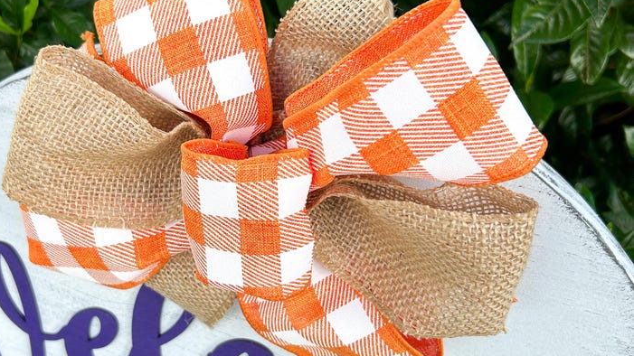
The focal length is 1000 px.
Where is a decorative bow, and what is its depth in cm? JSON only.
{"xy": [288, 182], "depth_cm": 42.8}
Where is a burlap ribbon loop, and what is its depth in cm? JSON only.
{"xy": [427, 250], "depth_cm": 46.2}
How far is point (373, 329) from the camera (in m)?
0.496
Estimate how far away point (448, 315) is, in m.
0.470
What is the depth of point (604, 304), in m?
0.539
